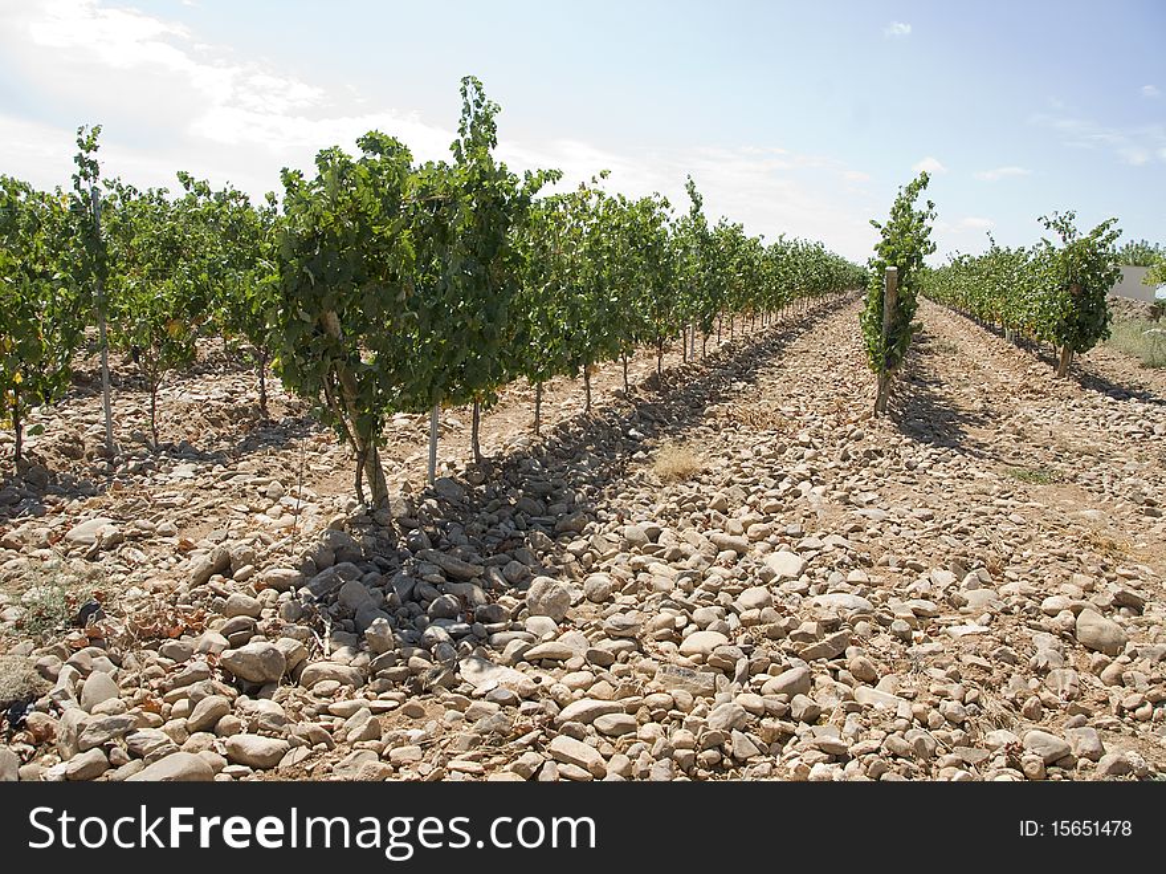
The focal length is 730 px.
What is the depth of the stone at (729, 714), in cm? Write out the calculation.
Opposite edges: (706, 718), (747, 718)
Physical size ≈ 26.7 cm
Size in pixels = 747 − 706 = 41 px
Depth = focal length × physical size ÷ size in pixels = 730 × 26.7 ÷ 41 = 475.4 cm
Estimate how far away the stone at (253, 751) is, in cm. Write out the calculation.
Opposite edges: (224, 742), (286, 753)
Physical size ≈ 36.4 cm
Size in pixels = √((286 − 224)² + (753 − 742)²) = 63 px
Depth = focal length × physical size ÷ size in pixels = 730 × 36.4 ÷ 63 = 421.8 cm
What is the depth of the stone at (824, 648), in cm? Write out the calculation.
Opposite edges: (798, 655), (850, 641)
Physical size ≈ 42.2 cm
Size in pixels = √((850 − 798)² + (655 − 641)²) = 54 px
Depth = focal length × physical size ÷ size in pixels = 730 × 42.2 ÷ 54 = 570.5 cm
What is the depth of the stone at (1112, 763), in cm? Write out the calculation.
Opposite edges: (1095, 767), (1130, 767)
Physical size ≈ 20.8 cm
Size in pixels = 1130 − 1095 = 35 px
Depth = focal length × physical size ÷ size in pixels = 730 × 20.8 ÷ 35 = 433.8 cm
